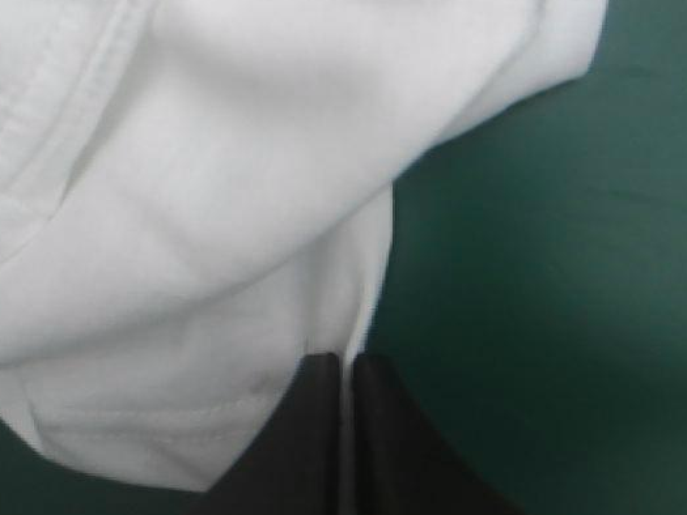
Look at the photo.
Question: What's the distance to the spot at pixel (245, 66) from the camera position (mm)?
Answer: 94 mm

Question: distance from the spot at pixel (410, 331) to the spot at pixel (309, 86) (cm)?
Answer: 5.3 cm

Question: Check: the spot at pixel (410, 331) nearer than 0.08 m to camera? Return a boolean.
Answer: False

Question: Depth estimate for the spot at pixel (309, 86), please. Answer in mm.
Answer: 94 mm

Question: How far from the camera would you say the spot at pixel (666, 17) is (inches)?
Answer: 4.2 in

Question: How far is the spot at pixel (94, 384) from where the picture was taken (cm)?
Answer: 12.6 cm

